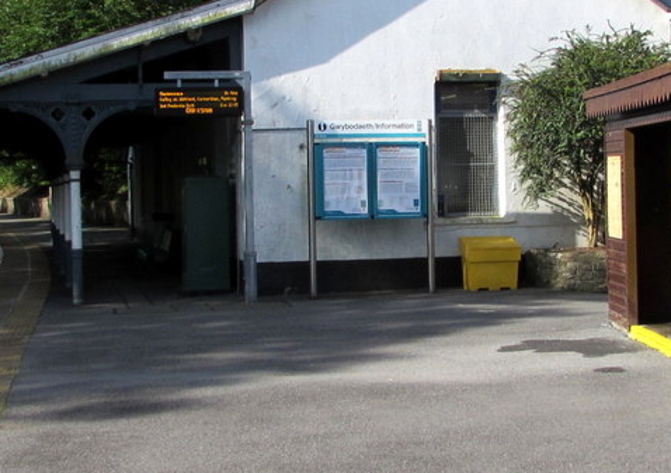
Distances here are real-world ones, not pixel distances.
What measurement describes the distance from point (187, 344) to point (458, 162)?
6063mm

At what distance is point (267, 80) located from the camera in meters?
14.5

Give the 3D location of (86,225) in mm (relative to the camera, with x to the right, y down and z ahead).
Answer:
(-10264, -469, 45091)

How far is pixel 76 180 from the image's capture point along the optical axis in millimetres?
14284

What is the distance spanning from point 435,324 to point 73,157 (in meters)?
5.50

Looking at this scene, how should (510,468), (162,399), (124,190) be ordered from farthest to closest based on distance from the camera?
(124,190) → (162,399) → (510,468)

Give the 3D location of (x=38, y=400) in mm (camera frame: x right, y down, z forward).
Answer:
(-2260, 1250, 8374)

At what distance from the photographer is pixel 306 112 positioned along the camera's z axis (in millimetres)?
14632

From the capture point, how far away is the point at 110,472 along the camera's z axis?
6332 millimetres

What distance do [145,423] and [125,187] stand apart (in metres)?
37.7

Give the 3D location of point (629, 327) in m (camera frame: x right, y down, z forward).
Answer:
(2.76, 0.86, 10.10)

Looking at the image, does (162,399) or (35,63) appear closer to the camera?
(162,399)

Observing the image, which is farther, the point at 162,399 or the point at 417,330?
the point at 417,330

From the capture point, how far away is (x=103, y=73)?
46.8ft

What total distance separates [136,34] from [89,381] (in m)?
6.12

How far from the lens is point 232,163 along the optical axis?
51.5 ft

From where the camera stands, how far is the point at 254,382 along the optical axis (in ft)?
28.9

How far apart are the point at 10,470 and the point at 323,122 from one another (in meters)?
8.80

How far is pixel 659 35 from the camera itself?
15.8m

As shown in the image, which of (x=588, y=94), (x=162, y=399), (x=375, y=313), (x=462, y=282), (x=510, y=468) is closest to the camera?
(x=510, y=468)

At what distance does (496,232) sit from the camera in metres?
15.3

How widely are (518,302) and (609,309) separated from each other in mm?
2829

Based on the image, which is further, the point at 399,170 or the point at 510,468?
the point at 399,170
